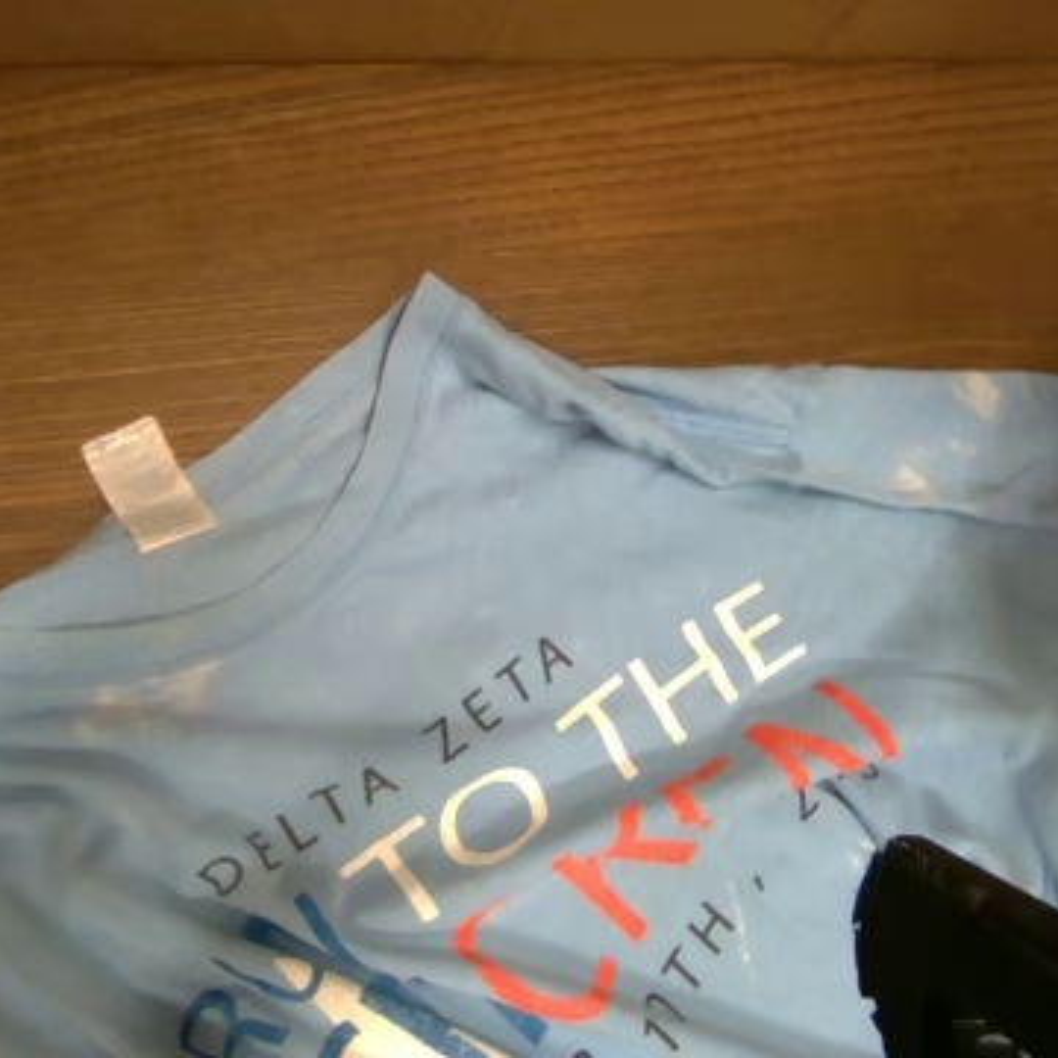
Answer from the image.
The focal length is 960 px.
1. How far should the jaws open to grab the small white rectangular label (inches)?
about 1 in
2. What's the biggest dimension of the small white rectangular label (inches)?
about 2 in
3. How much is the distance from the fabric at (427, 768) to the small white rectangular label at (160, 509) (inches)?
about 5 in
